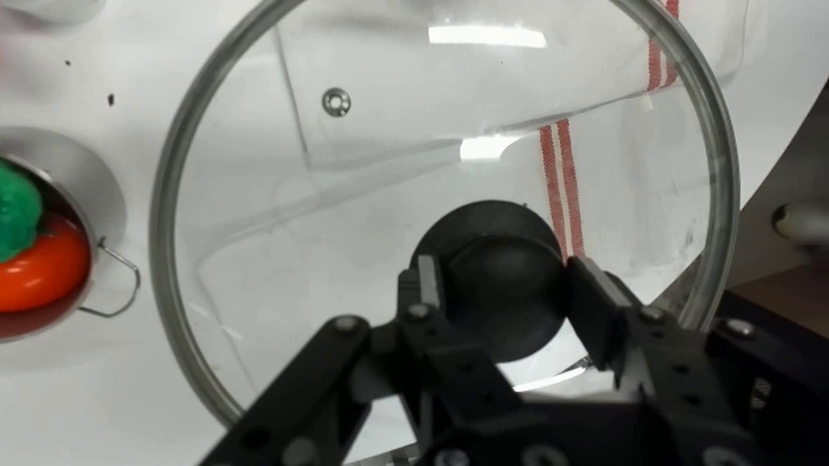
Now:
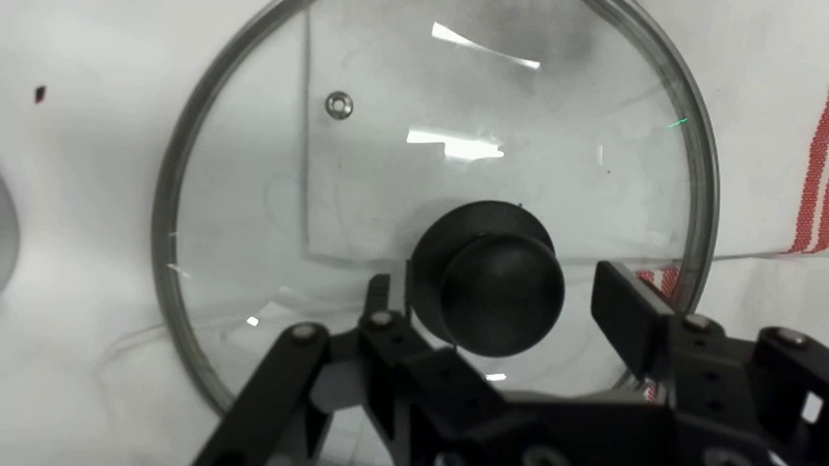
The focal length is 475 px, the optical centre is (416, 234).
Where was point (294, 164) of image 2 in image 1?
[285, 117]
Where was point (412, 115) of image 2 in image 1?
[356, 62]
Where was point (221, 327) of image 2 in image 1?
[266, 239]
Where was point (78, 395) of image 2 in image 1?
[187, 304]
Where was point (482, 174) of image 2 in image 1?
[415, 93]
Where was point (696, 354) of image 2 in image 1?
on the gripper
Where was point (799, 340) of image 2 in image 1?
on the gripper
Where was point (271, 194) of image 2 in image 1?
[275, 141]
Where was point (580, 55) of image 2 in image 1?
out of view
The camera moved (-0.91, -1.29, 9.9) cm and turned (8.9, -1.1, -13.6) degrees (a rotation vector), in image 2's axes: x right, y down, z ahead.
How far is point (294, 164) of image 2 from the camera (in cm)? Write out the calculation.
Match in image 1: (285, 117)
Lens distortion: small
Without the rotation = (285, 117) rotated by (-8.9, 1.1, 13.6) degrees = (320, 167)
Parallax in x = 320 − 294 = 26 px
Pixels from centre = 320 − 416 = -96 px
Depth = (focal length × move right − pixels from centre × move ahead) / parallax = (475 × (-0.91) − (-96) × 9.9) / 26 = (-432.25 − (-950.4)) / 26 = 518.15 / 26 = 19.9 cm
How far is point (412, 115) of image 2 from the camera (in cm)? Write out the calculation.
Match in image 1: (356, 62)
Lens distortion: small
Without the rotation = (356, 62) rotated by (-8.9, 1.1, 13.6) degrees = (399, 134)
Parallax in y = 134 − 115 = 19 px
Pixels from centre = 134 − 234 = -100 px
Depth = (focal length × move down − pixels from centre × move ahead) / parallax = (475 × (-1.29) − (-100) × 9.9) / 19 = (-612.75 − (-990)) / 19 = 377.25 / 19 = 19.9 cm
